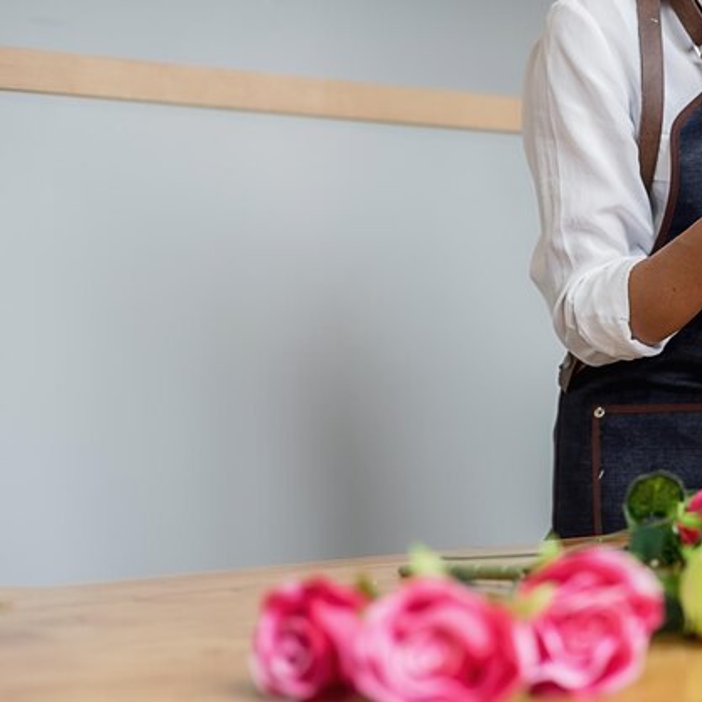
Does the pink rose at (593, 622) measure less than 0.53 feet from side to side? yes
So how far away from us is the pink rose at (593, 622) in this picture? [feet] 4.4 feet
